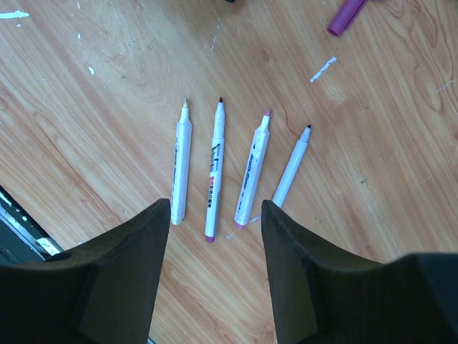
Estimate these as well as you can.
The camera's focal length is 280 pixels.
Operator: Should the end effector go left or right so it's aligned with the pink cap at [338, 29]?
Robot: right
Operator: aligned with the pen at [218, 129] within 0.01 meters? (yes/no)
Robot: no
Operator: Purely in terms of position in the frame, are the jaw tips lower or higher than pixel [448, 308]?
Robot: higher
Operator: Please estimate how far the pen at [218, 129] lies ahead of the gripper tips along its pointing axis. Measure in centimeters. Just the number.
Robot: 9
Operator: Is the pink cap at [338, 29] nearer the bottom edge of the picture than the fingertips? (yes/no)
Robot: no
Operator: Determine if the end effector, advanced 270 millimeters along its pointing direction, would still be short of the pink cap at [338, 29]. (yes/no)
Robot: no
